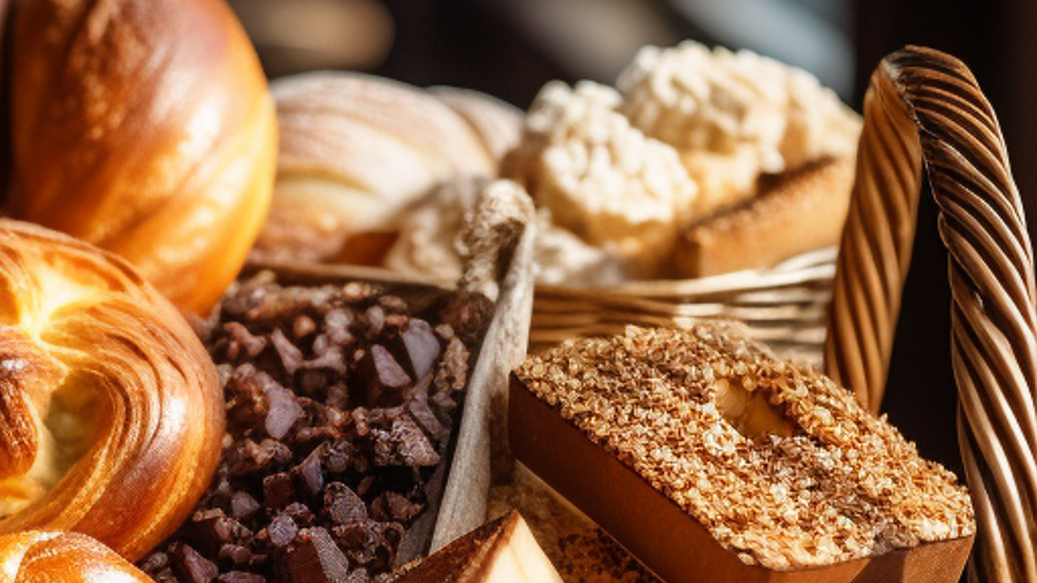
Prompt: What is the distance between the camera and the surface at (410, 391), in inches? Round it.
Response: 34

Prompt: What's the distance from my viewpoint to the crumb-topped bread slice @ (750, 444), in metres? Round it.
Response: 0.78

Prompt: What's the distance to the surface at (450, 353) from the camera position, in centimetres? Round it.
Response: 87

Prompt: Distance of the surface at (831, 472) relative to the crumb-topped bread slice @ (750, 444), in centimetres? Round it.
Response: 2

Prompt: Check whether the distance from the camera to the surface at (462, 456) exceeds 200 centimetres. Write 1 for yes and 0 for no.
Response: 0

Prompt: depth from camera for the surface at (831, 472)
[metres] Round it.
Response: 0.77

